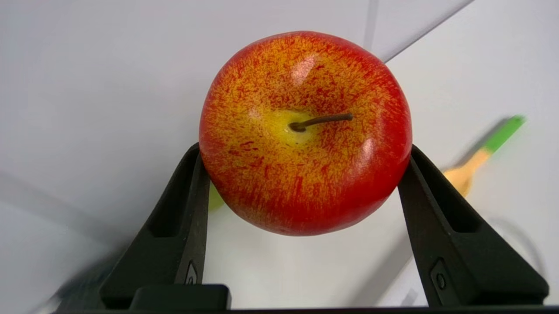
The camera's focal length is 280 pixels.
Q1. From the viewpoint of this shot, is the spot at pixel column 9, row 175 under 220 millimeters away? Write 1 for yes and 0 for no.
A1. 0

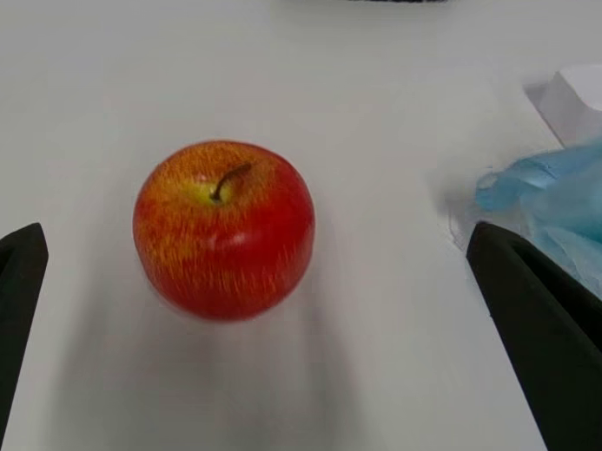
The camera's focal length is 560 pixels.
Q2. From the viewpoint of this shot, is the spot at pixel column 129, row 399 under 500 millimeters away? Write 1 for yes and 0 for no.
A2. 1

